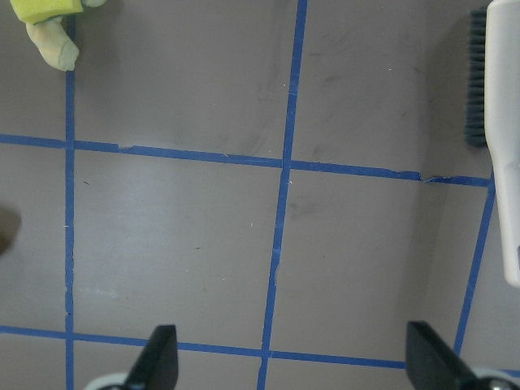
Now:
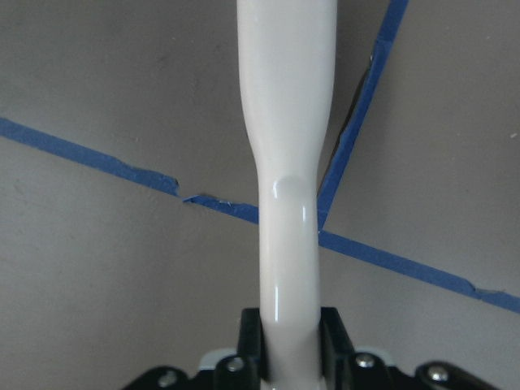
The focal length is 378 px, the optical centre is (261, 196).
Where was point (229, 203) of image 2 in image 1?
[449, 177]
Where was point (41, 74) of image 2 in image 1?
[346, 137]
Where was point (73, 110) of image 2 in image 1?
[364, 151]
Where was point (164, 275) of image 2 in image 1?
[421, 222]
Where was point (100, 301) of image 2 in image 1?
[390, 242]
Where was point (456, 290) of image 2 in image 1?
out of view
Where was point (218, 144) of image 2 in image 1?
[439, 149]
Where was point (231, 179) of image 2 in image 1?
[448, 165]
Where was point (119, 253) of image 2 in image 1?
[396, 216]
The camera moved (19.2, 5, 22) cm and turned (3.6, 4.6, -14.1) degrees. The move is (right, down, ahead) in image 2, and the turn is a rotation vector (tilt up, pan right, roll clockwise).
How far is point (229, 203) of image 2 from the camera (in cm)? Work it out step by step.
Same point in image 1: (449, 177)
Lens distortion: small
With the camera's turn undone = (449, 177) rotated by (-3.6, -4.6, 14.1) degrees = (409, 242)
Shift in x = 409 - 229 = 180 px
Pixels from centre = 409 - 261 = 148 px
Depth = (focal length × move right - pixels from centre × move ahead) / shift = (378 × 19.2 - 148 × 22) / 180 = (7257.6 - 3256) / 180 = 4001.6 / 180 = 22.2 cm
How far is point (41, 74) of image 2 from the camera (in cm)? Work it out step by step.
Same point in image 1: (346, 137)
Lens distortion: small
With the camera's turn undone = (346, 137) rotated by (-3.6, -4.6, 14.1) degrees = (323, 180)
Shift in x = 323 - 41 = 282 px
Pixels from centre = 323 - 261 = 62 px
Depth = (focal length × move right - pixels from centre × move ahead) / shift = (378 × 19.2 - 62 × 22) / 282 = (7257.6 - 1364) / 282 = 5893.6 / 282 = 20.9 cm
